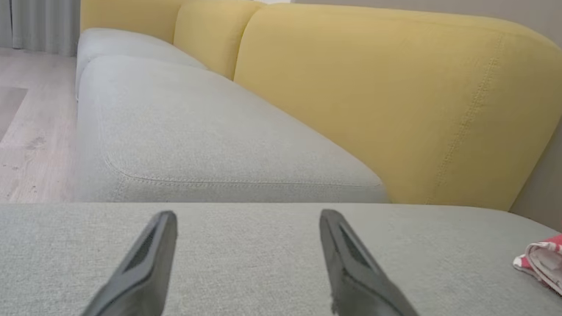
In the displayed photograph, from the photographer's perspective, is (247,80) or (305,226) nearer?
(305,226)

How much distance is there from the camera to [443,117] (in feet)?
2.327

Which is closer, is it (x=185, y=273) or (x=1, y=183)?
(x=185, y=273)

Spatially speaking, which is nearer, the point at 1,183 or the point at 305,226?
the point at 305,226

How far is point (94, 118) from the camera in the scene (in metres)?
0.701

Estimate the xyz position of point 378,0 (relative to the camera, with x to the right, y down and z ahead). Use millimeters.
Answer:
(333, -544, 1334)

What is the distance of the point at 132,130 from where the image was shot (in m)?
0.595

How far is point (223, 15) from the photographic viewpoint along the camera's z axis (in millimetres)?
1715

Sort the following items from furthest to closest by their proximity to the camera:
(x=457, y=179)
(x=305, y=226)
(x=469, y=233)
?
(x=457, y=179), (x=469, y=233), (x=305, y=226)

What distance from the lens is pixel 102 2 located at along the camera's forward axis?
233.4 cm

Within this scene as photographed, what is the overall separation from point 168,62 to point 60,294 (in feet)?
4.343

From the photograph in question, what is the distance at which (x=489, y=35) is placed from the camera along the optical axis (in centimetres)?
68.8

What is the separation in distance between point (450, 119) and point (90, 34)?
199.5cm

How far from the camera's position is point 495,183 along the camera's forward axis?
30.14 inches

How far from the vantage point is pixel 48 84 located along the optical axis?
2.018 m

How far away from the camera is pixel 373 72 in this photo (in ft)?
2.856

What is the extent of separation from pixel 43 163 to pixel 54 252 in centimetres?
107.8

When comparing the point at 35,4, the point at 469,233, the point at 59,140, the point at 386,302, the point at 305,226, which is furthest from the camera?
the point at 35,4

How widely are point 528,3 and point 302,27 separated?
0.570m

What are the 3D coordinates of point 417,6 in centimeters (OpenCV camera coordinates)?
(41.3, -46.1, 118.2)

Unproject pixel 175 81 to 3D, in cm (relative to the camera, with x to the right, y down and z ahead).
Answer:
(-30.1, -21.8, 102.3)

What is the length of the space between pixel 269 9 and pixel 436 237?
1.223m

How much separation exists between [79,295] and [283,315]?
5.07 inches
